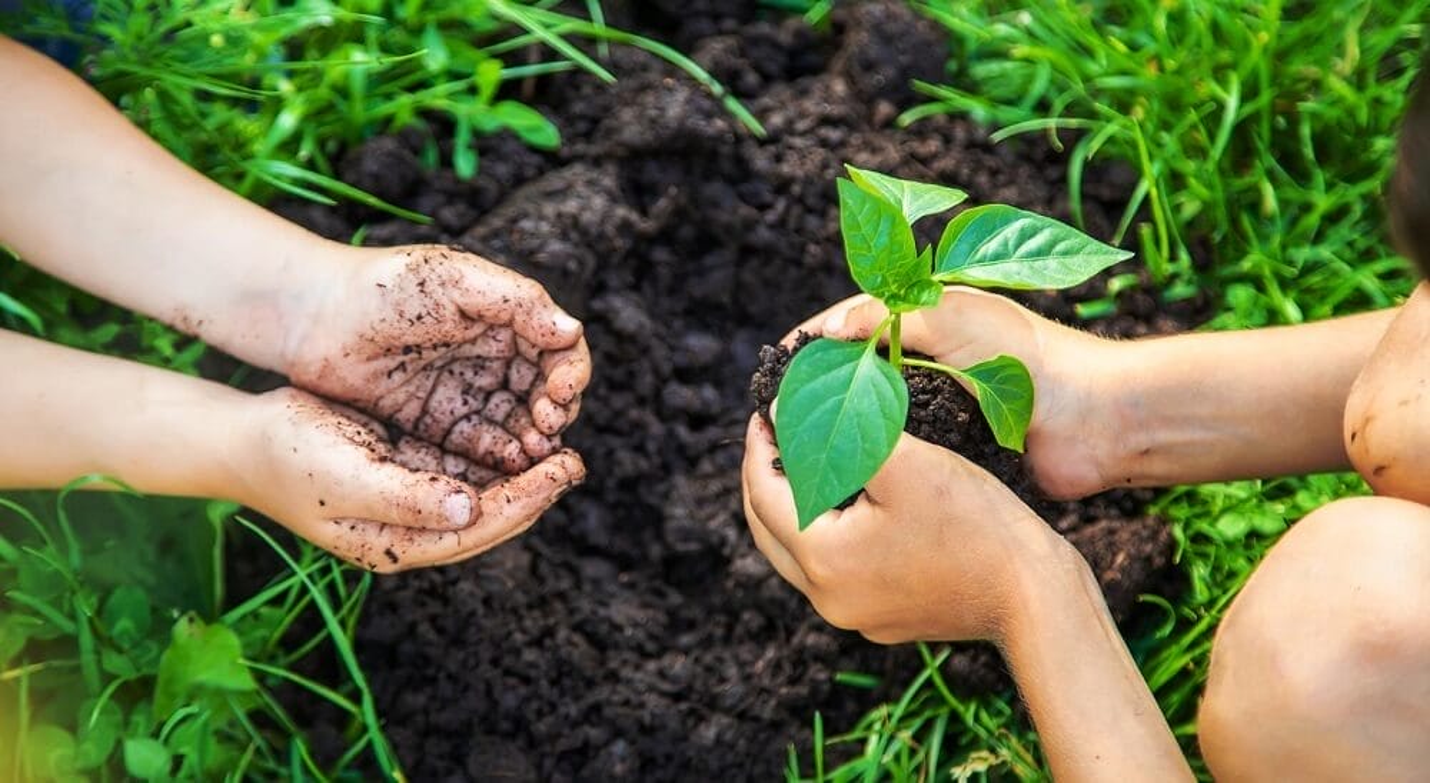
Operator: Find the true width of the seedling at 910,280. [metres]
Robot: Roughly 0.150 metres.
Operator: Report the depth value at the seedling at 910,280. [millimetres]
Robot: Somewhere near 880 millimetres.
